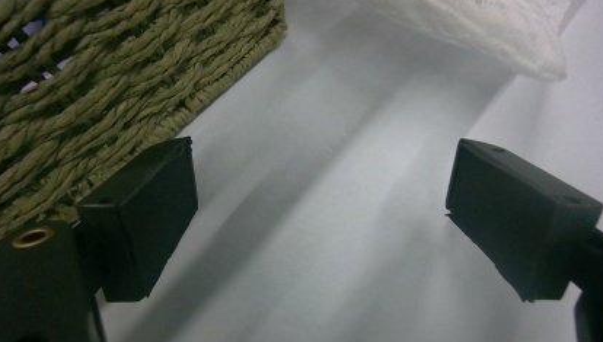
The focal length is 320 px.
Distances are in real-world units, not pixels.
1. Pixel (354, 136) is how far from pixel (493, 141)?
Looks like 5 centimeters.
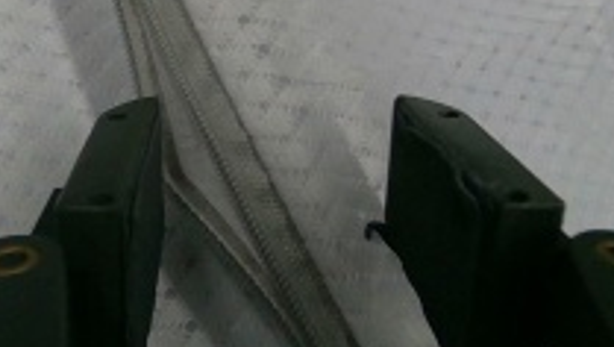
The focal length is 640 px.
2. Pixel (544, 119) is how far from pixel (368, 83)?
Looks like 6 centimeters.
